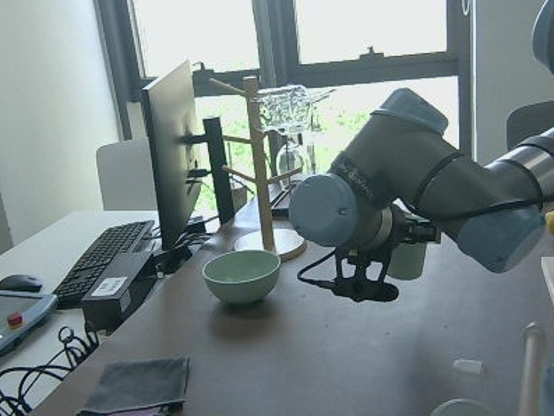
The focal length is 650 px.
Is it the case that the spot at pixel 2,124 is closer to the camera than the spot at pixel 193,288?
No
What's the range from the camera to the spot at pixel 450,380? Measure in inches.
32.2 inches
is the spot at pixel 28,55 behind the spot at pixel 165,395 depth-wise
Yes
Range to the spot at pixel 108,312? Measure in inches.
49.8 inches
